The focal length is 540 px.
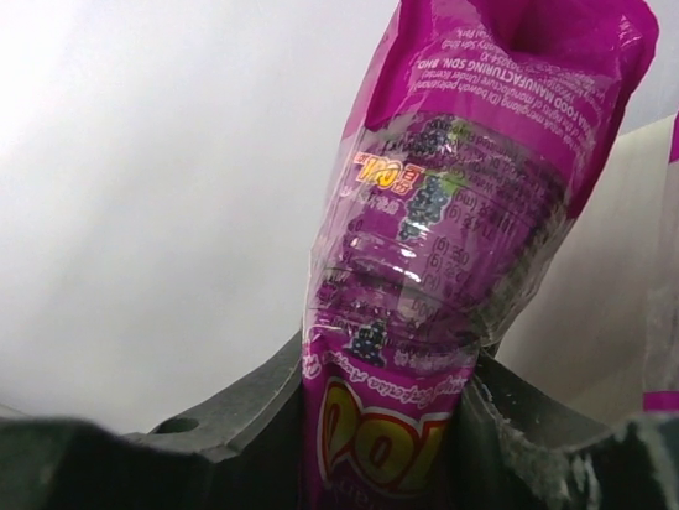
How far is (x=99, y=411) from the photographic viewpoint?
20.38 inches

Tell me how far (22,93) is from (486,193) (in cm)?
39.0

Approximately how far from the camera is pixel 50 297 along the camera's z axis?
459mm

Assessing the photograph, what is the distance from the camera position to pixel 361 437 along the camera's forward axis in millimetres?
90

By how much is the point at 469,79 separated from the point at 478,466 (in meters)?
0.06

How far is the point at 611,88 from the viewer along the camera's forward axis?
0.317 feet

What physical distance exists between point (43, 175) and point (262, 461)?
401 mm

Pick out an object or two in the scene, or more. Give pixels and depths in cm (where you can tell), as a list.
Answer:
- bag (449,206): 8.8 cm
- pale board (600,293)

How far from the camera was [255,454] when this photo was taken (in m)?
0.07

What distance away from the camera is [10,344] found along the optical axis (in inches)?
19.22

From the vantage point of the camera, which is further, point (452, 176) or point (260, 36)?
point (260, 36)

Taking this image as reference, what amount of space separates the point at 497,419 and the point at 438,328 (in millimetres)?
20

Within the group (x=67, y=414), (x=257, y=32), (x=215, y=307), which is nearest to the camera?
(x=257, y=32)

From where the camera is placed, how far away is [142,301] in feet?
1.48

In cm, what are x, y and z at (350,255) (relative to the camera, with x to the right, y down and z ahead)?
(0.2, 0.0, 9.2)

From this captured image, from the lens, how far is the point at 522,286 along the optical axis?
0.321ft

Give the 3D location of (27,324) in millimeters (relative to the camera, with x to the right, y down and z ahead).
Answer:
(-263, 60, 475)

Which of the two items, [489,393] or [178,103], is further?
[178,103]
